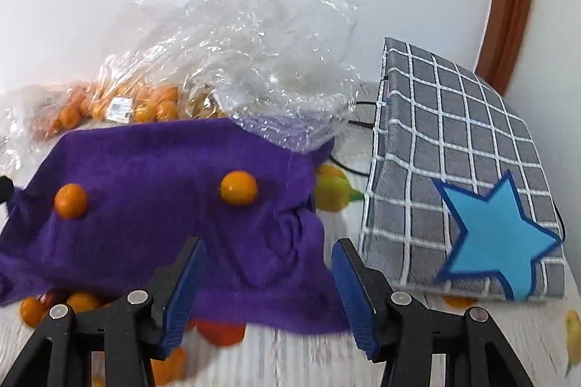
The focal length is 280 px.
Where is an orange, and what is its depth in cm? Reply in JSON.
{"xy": [238, 188], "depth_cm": 24.7}
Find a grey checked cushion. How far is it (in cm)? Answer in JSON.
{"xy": [442, 125], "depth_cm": 27.6}
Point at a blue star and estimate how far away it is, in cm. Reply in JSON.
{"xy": [500, 243], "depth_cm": 18.5}
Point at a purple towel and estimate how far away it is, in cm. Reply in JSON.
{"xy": [150, 180], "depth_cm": 29.4}
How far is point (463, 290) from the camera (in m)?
0.17
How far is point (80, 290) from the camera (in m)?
0.17
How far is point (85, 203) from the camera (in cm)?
25.6
